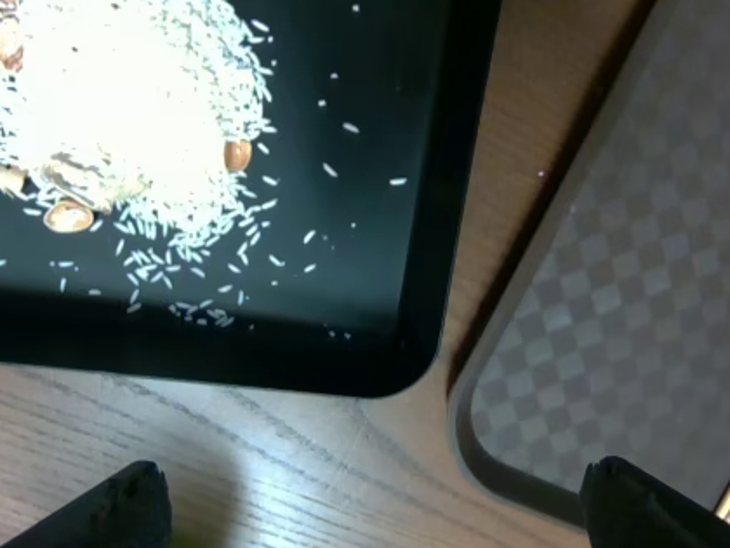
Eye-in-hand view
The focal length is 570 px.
Give me the range from the camera to point (82,44). Answer in millimetres.

about 217 millimeters

Point (605,49) to point (583,301), how far (millimetres)?

about 110 millimeters

What's the spatial distance between point (285,65) and point (522,274) (millimetres)?

about 134 millimeters

depth from camera for point (522,274)
Answer in millimetres.

about 252 millimeters

Has point (285,65) got more than 300 millimeters of space between it and the camera? Answer yes or no.

no

camera to point (706,153) distance pls
Answer in millimetres.

about 251 millimeters

Estimate the distance from the camera to point (605,49). Answer in millimetres.

about 240 millimeters

